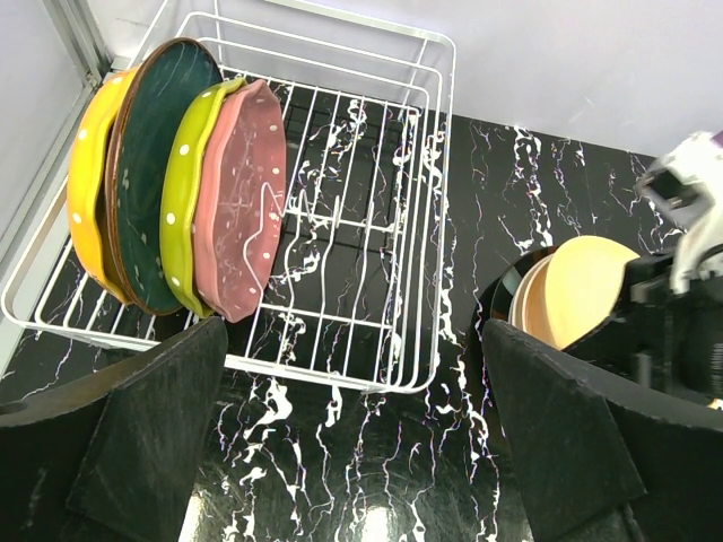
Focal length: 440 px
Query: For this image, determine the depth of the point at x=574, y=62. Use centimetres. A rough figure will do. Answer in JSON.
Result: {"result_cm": 51}
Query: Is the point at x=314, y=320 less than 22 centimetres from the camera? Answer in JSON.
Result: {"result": false}
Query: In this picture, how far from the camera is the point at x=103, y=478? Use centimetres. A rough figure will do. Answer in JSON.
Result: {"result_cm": 8}
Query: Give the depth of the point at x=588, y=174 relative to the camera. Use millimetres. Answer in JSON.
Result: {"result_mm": 598}
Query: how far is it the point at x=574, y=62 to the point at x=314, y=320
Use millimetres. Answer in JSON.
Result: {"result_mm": 425}
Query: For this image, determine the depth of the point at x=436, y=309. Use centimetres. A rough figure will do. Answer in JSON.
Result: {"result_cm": 47}
